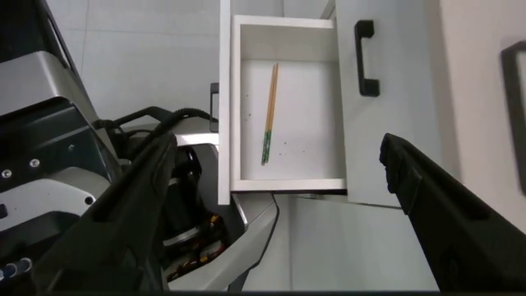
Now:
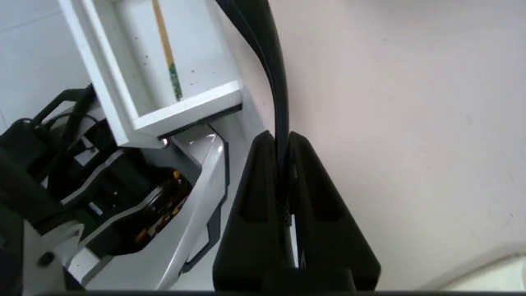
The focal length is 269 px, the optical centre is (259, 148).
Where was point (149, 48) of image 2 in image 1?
[255, 108]
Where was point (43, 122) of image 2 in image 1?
[123, 129]
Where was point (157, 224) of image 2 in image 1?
[179, 263]
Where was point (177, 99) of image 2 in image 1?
[263, 165]
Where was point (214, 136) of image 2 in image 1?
[270, 202]
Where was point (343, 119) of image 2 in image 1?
out of view
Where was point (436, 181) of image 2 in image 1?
out of view
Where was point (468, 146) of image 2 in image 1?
out of view
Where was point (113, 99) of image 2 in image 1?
[229, 157]
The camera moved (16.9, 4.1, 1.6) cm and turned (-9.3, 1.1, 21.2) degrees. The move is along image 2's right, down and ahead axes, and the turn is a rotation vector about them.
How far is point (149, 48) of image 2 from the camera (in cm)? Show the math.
Match in image 1: (255, 108)
Lens distortion: small
Corrected for the turn = (255, 108) rotated by (9.3, -1.1, -21.2) degrees = (227, 68)
Parallax in x = 227 - 149 = 78 px
Pixels from centre = 227 - 259 = -32 px
Depth = (focal length * move right - pixels from centre * move ahead) / parallax = (269 * 16.9 - (-32) * 1.6) / 78 = (4546.1 - (-51.2)) / 78 = 4597.3 / 78 = 58.9 cm
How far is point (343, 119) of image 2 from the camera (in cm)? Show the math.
Match in image 1: out of view, so can't triangulate
Depth by eye ~ 18.3 cm
